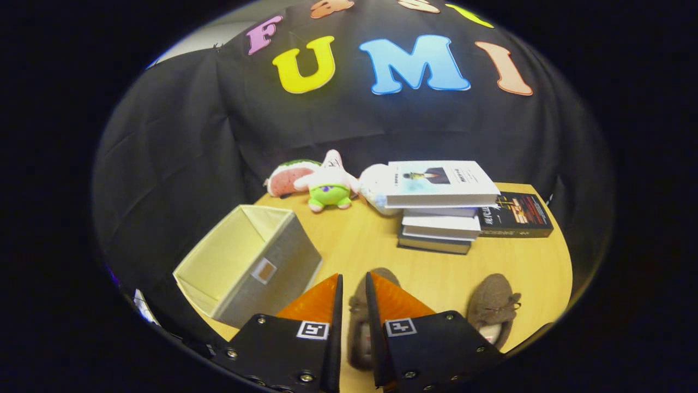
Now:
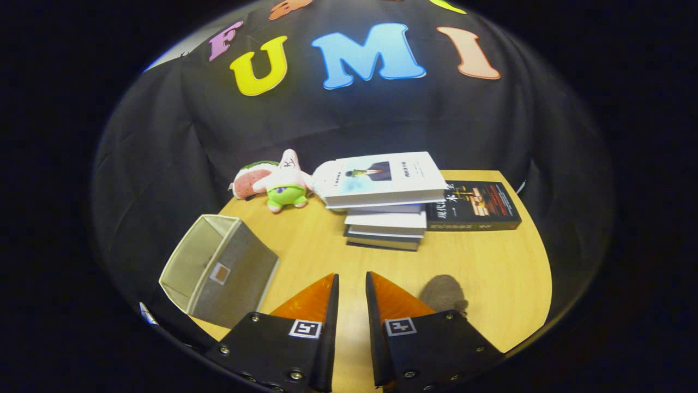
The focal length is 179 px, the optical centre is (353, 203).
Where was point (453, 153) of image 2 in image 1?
[492, 165]
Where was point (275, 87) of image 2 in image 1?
[321, 86]
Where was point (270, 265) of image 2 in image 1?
[314, 265]
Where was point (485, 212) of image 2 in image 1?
[524, 219]
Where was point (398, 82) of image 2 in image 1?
[445, 93]
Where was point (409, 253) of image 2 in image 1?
[459, 256]
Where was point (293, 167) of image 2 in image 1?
[338, 168]
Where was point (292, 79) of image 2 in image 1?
[339, 80]
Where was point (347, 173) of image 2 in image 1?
[404, 175]
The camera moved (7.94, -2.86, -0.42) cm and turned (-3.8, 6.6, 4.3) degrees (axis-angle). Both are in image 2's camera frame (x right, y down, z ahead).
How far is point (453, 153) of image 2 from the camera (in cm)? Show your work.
Same point in image 1: (492, 165)
Lens distortion: too large to triangulate
Depth ≈ 56.4 cm
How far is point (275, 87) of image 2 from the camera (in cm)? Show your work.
Same point in image 1: (321, 86)
Lens distortion: too large to triangulate
Depth ≈ 51.1 cm
